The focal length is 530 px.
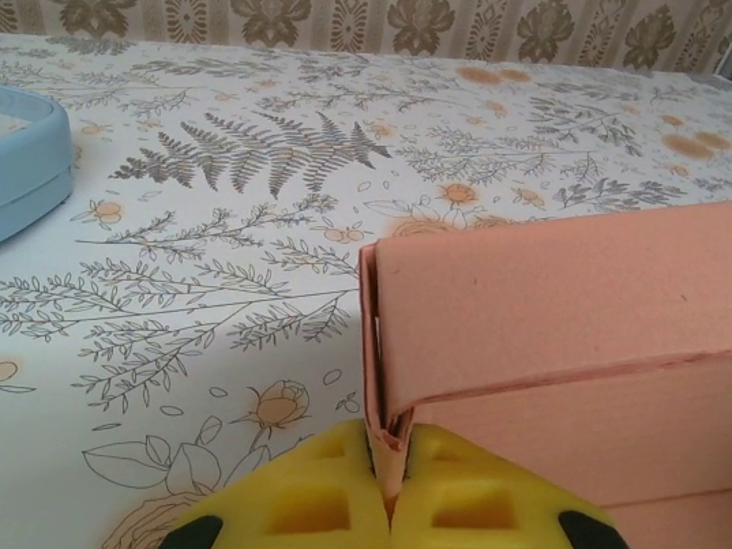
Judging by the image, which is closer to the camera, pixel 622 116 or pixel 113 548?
pixel 113 548

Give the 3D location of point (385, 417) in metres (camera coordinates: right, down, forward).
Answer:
(0.003, 0.020, 0.076)

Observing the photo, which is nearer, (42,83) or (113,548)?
(113,548)

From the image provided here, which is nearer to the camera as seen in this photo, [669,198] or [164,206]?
[164,206]

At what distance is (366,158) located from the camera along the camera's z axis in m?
0.320

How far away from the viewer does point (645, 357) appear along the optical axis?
7.1cm

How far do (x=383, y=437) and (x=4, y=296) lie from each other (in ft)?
0.615

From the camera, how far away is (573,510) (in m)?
0.063

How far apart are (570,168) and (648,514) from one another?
0.253 metres

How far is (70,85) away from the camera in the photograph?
1.101ft

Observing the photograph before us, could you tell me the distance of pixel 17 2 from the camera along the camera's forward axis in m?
0.405

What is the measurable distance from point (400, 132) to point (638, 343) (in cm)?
30.0

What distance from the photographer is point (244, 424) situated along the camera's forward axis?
17.4 centimetres

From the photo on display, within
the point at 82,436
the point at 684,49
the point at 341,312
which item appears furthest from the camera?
the point at 684,49

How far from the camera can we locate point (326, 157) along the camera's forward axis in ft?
1.031

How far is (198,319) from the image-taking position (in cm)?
20.5

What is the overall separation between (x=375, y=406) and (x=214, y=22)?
46.1 cm

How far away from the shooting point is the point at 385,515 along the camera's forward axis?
0.065 meters

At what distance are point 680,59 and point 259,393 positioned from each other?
2.181 feet

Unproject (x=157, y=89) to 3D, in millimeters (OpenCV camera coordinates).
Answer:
(-138, -123, 350)

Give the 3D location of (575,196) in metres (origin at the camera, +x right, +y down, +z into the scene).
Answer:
(0.130, -0.048, 0.323)

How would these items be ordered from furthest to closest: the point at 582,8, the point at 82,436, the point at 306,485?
the point at 582,8 → the point at 82,436 → the point at 306,485

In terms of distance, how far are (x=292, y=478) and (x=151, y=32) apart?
0.468 meters
